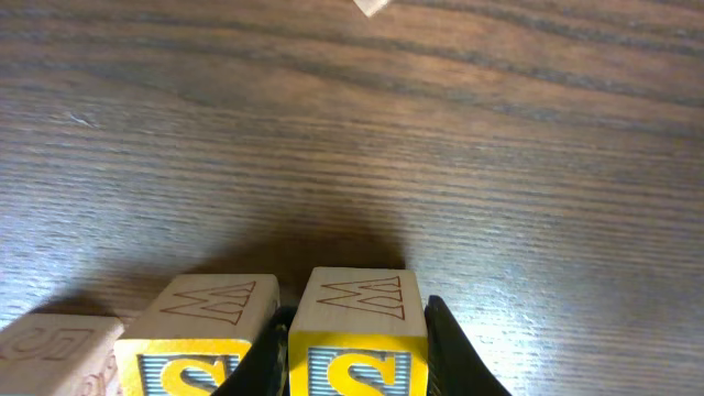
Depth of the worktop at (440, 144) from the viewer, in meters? approx. 0.100 m
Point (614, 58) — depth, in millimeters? approx. 95 mm
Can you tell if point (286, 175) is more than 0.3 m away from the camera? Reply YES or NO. NO
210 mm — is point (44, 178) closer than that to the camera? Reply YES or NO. YES
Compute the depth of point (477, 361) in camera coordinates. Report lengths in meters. approx. 0.067 m
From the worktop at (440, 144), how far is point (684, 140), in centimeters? approx. 7.0 cm
